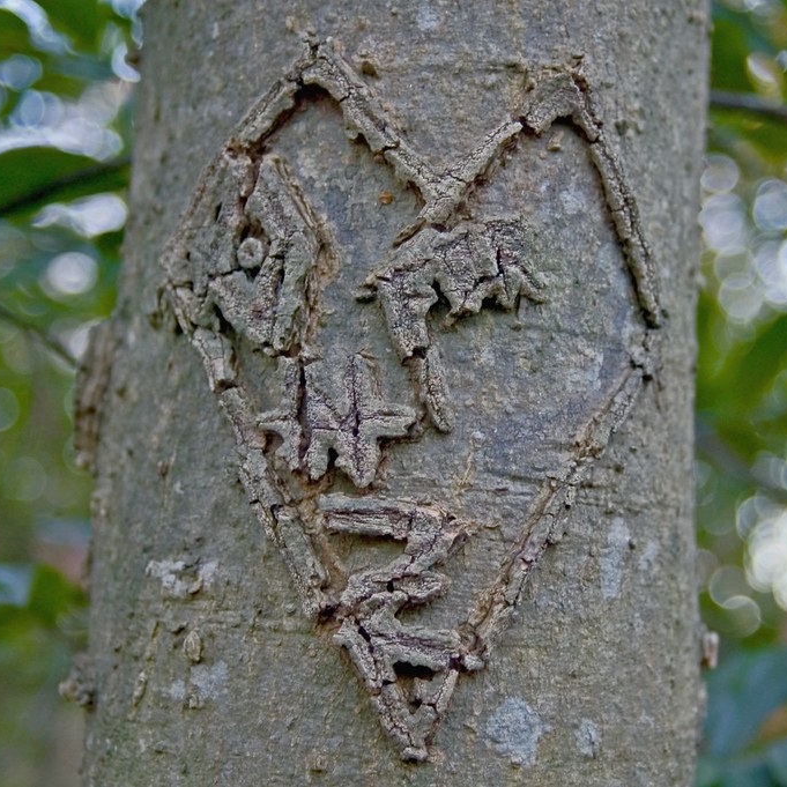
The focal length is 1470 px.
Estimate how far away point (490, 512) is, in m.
0.452
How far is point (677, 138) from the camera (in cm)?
50.2
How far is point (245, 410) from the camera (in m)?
0.463
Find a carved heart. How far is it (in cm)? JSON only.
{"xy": [407, 402], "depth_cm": 45.4}
